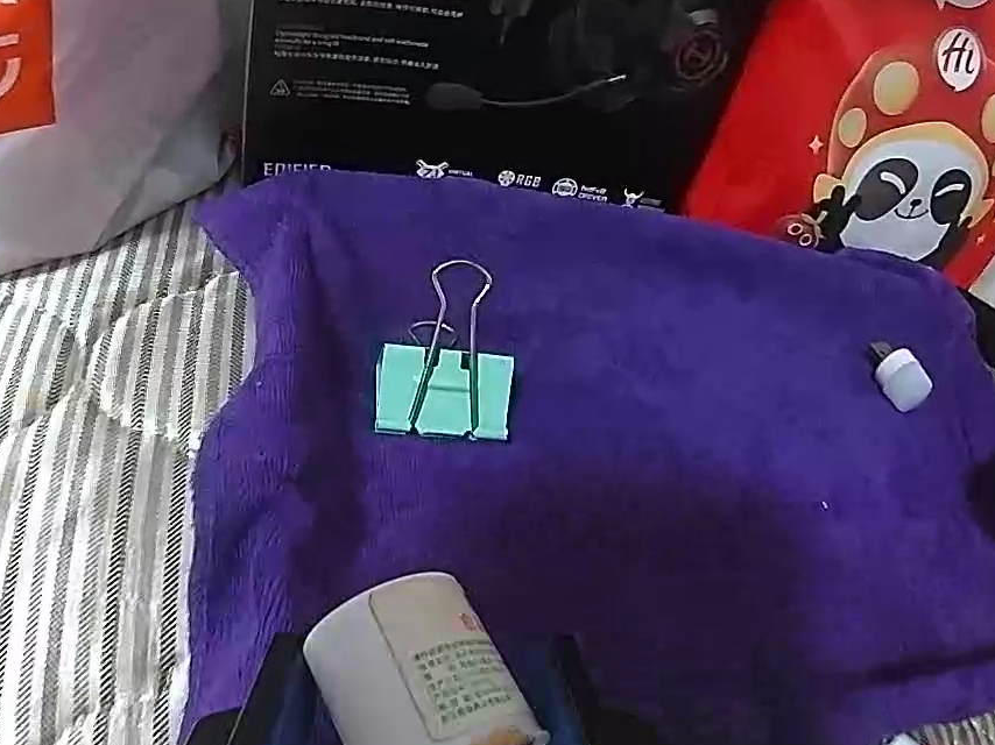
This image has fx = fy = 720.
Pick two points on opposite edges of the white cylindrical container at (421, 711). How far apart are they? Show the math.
Actual size ≈ 2.7 cm
Opposite edges: (338, 734), (497, 651)
Size in the image = sqrt((497 - 338)^2 + (734 - 651)^2) = 179 px
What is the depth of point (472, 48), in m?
0.245
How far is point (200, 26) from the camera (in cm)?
21.7
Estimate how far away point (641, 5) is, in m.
0.231
